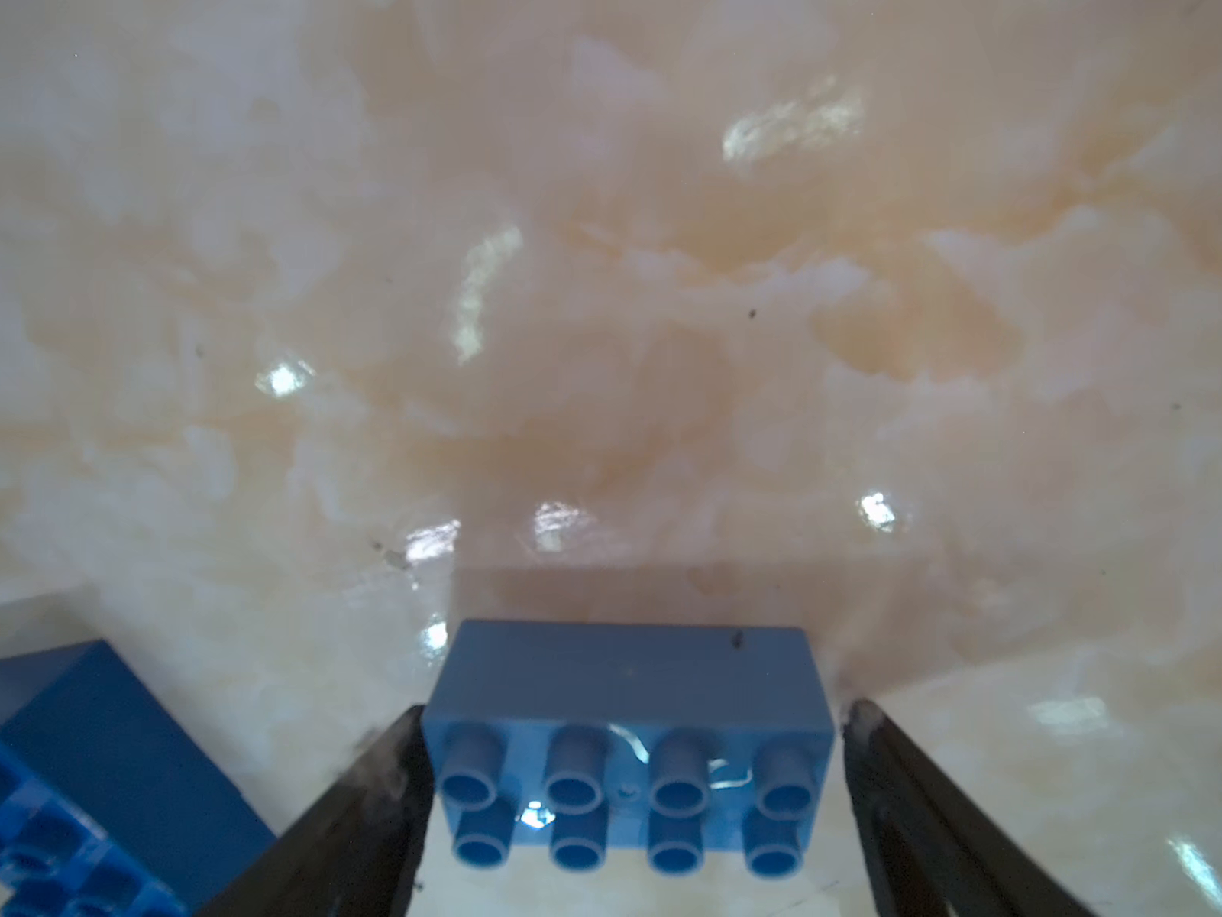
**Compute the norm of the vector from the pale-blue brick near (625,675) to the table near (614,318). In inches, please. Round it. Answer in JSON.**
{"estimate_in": 2}

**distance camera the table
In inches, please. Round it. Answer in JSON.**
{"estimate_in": 3}

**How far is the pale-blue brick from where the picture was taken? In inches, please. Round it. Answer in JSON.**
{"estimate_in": 3}

